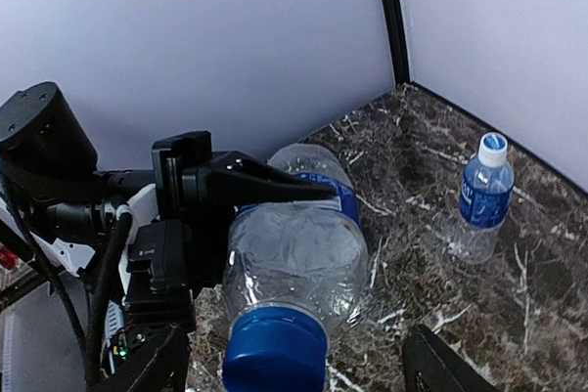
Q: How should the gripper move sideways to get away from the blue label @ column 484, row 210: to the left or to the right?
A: Left
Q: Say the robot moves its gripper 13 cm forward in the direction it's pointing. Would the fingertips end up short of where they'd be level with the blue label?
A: Yes
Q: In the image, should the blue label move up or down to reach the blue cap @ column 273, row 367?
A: Down
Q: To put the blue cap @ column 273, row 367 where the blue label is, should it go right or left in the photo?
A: Right
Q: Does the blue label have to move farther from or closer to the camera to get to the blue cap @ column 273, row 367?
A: Closer
